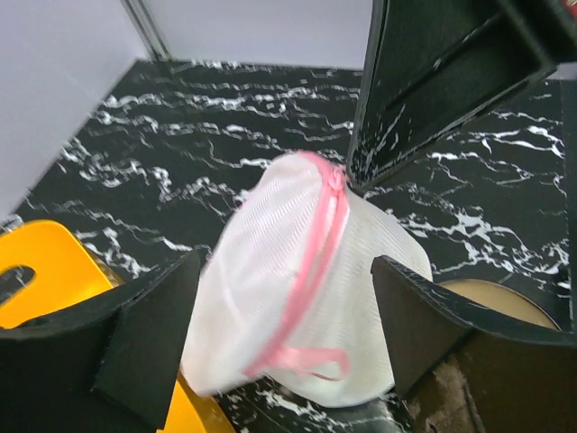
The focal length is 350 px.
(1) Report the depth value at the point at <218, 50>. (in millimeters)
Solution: 671 mm
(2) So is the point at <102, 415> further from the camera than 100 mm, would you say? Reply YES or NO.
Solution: NO
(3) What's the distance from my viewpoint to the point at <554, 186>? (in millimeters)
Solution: 386 mm
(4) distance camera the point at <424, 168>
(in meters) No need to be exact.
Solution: 0.43 m
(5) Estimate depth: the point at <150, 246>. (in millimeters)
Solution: 439 mm
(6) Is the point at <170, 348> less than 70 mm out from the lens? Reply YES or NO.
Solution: NO
